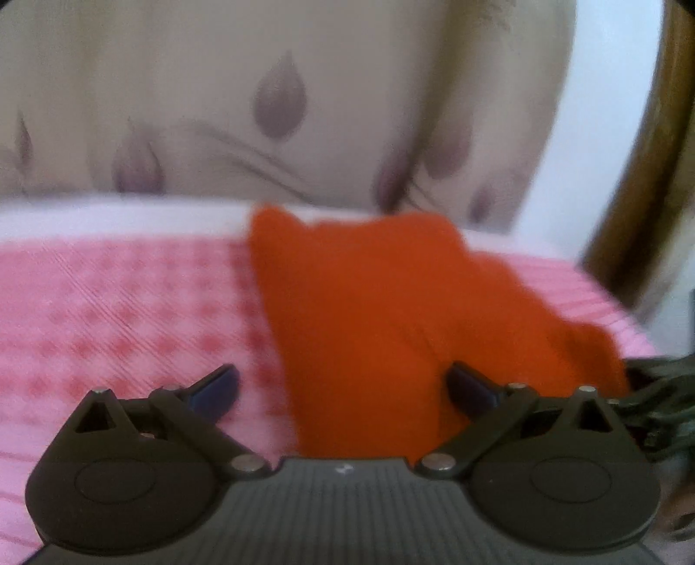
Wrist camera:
Question: Can the camera see the pink checked cloth right now? Reply YES or NO.
Answer: YES.

Question: Between point (127, 121) and point (398, 67), what's closest to the camera?
Answer: point (127, 121)

